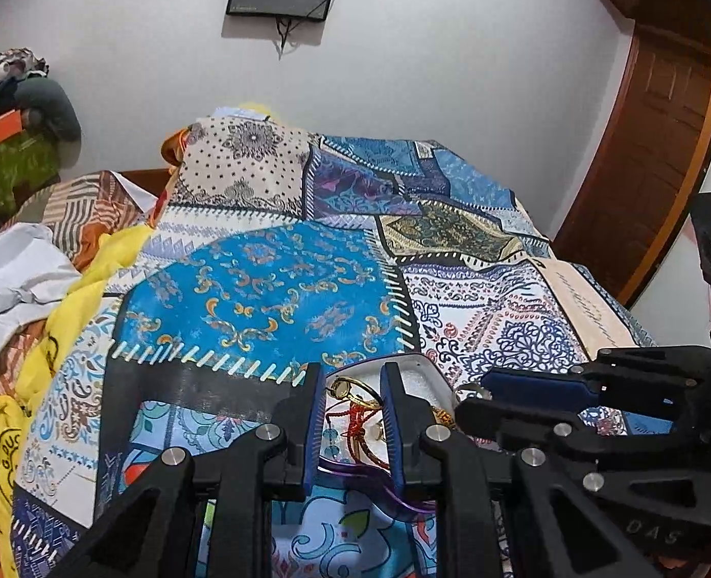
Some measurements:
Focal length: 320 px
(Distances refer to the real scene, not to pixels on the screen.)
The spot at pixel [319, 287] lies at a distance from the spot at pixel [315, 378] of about 15.1cm.
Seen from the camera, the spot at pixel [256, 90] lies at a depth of 107.9cm.
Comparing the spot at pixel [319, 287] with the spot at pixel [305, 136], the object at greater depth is the spot at pixel [305, 136].
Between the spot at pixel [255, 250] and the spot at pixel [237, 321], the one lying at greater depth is the spot at pixel [255, 250].
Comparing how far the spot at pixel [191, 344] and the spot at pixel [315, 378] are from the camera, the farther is the spot at pixel [191, 344].
